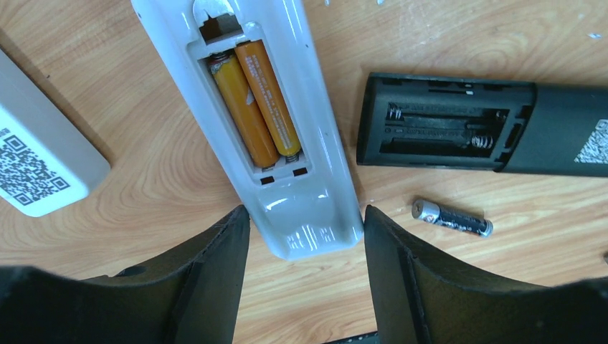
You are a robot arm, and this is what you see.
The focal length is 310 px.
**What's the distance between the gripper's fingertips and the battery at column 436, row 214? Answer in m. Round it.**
0.06 m

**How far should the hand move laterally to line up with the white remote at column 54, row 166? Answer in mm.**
left by 96 mm

